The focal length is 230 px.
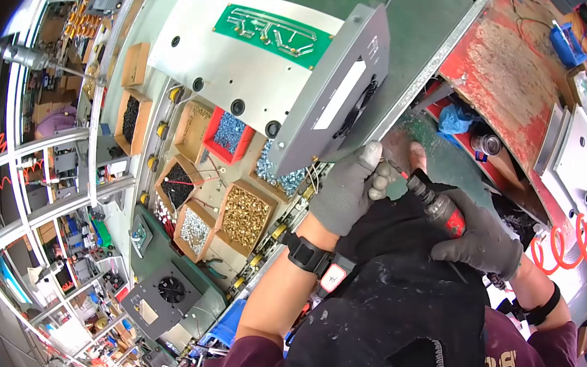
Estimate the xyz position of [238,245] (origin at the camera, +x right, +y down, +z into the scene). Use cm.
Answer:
(-18.9, 20.5, 73.1)

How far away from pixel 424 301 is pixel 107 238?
1.69m

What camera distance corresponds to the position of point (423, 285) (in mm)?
224

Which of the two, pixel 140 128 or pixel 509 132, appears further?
pixel 140 128

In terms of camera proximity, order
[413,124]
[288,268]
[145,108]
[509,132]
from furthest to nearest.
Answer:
[413,124]
[145,108]
[509,132]
[288,268]

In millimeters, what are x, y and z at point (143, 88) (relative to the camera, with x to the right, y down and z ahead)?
(-588, -380, 689)

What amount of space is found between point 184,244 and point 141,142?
458 millimetres

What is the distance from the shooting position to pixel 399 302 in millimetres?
192

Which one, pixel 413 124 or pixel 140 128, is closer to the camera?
pixel 140 128

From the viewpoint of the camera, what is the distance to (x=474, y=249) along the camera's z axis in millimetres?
195

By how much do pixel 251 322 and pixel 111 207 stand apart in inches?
48.66

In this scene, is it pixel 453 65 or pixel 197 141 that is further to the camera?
pixel 197 141

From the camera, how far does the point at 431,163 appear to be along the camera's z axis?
1110mm

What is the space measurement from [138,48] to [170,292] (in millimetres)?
964

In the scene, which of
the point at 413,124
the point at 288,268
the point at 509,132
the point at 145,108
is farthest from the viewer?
the point at 413,124

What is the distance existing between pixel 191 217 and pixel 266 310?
0.64 meters

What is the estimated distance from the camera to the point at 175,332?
4.042 feet

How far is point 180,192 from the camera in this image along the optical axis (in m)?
0.80

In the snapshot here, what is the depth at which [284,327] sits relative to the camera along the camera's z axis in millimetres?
277

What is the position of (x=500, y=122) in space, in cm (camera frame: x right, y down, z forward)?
(45.3, -15.0, 33.2)

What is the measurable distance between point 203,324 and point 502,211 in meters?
1.57

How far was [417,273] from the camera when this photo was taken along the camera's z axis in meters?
0.24

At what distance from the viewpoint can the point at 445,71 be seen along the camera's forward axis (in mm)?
356
